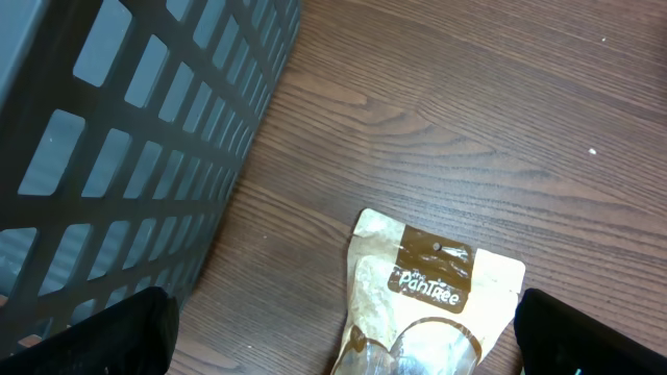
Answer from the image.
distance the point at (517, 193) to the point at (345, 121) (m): 0.18
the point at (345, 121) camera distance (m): 0.33
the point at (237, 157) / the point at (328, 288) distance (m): 0.15
